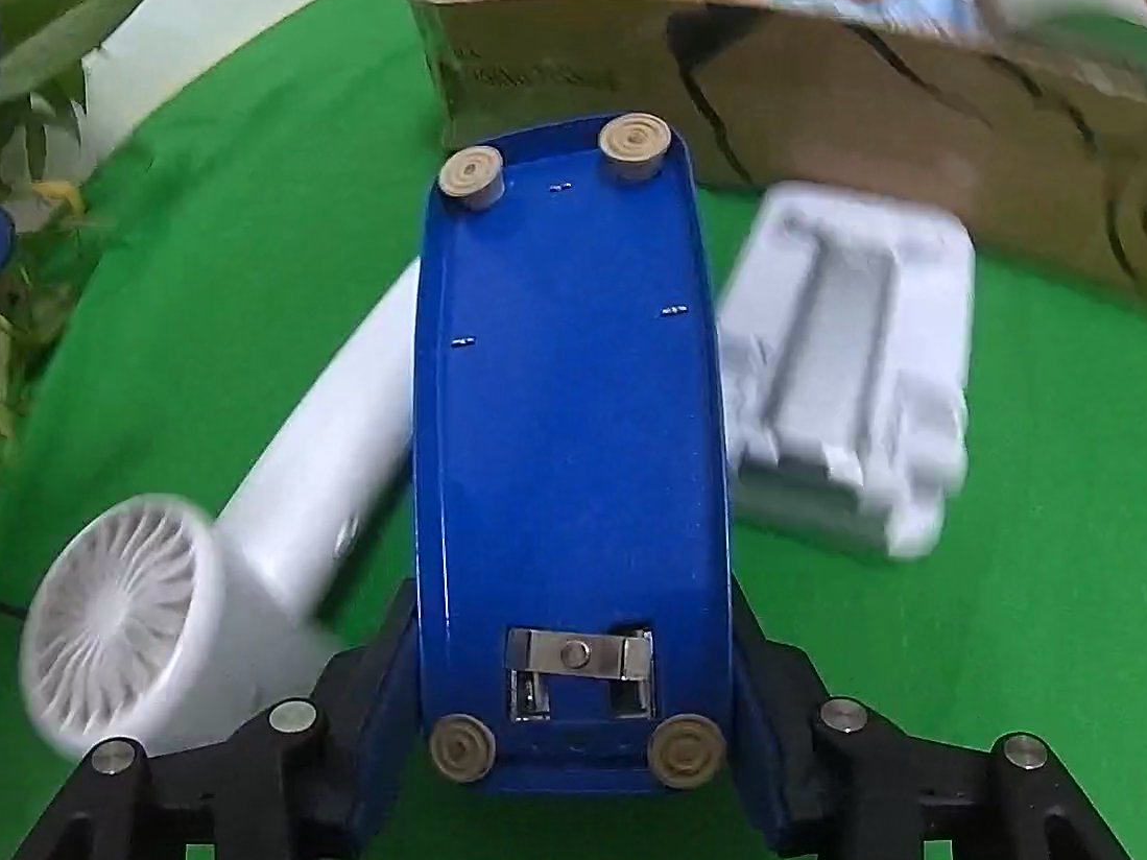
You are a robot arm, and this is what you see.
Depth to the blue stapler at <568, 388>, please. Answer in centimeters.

11.1 cm.

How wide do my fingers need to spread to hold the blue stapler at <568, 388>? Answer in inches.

2.1 in.

